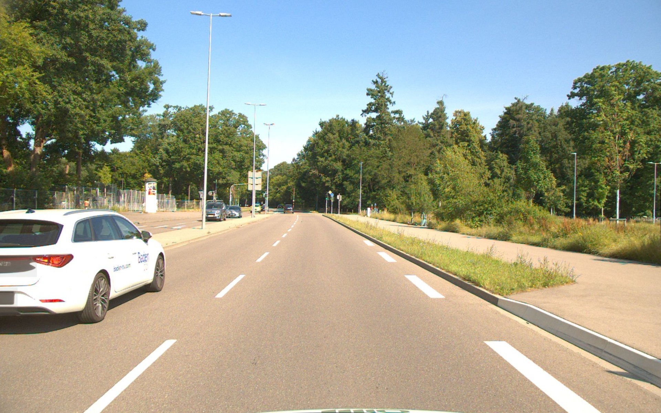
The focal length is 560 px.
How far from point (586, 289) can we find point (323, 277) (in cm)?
511

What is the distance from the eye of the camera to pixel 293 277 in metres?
12.0

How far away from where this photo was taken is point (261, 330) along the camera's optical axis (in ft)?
22.4

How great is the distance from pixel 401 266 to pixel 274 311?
6.32 meters

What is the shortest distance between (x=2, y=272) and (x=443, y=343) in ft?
15.2

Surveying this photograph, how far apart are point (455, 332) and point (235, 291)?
4605mm

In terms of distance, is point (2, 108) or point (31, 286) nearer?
point (31, 286)

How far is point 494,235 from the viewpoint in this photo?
91.0 feet

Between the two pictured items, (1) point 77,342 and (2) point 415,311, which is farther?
(2) point 415,311

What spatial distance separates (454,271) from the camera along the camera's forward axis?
11802 millimetres

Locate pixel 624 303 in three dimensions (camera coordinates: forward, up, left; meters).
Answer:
(8.34, -1.43, -4.32)

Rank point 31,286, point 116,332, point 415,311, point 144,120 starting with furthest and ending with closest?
1. point 144,120
2. point 415,311
3. point 116,332
4. point 31,286

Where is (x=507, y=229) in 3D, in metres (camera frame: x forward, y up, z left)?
(26.51, -1.19, -8.19)

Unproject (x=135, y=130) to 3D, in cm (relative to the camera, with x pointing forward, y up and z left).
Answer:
(5272, 652, 1897)

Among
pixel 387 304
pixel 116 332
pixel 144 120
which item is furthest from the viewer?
pixel 144 120

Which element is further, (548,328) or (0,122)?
(0,122)

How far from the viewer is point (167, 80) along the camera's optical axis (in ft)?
180

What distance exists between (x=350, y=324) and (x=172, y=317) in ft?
8.13

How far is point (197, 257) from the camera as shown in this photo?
1699 cm

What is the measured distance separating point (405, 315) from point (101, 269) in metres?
4.14

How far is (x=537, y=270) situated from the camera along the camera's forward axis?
1133 centimetres

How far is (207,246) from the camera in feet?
69.5

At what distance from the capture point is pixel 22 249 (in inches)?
230
